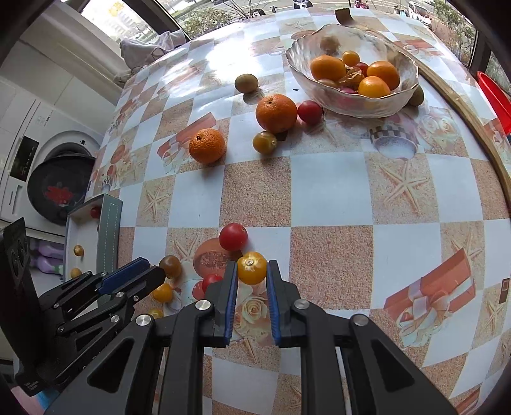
### Were the photo printed and hung upside down on a wall, which of the yellow tomato at column 251, row 264 or the tan round fruit at column 245, row 82 would be seen nearer the floor?
the tan round fruit

### As the camera sees it, on which side, left or right, is the tan round fruit at column 245, row 82 free to be touched without a sideways swipe also catching the yellow-orange tomato at column 162, row 294?
right

### If you rotated the image a half turn, which side of the tan round fruit at column 245, row 82 would the yellow-orange tomato at column 162, row 294 be on, right or left?
right

### If the lens is focused on the yellow tomato at column 251, row 264, should I tell the photographer to turn the focus farther or nearer to sharpen the yellow-orange tomato at column 162, row 294?
farther

